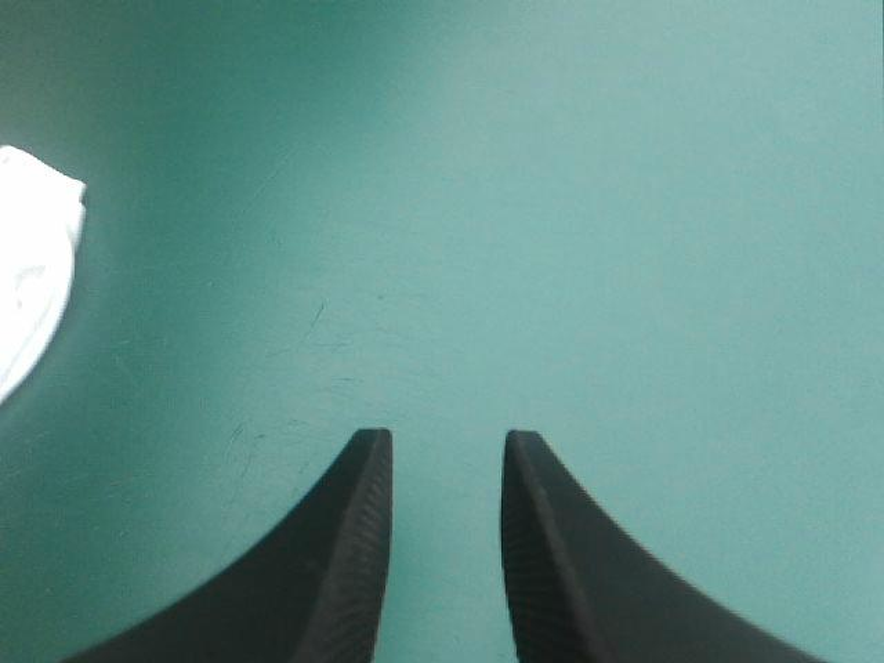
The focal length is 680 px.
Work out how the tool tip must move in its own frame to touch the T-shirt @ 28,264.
Left 0.243 m / down 0.050 m / forward 0.280 m.
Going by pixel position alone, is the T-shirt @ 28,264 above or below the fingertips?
Above.
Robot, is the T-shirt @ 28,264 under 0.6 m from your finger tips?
Yes.
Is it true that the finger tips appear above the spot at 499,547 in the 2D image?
Yes.
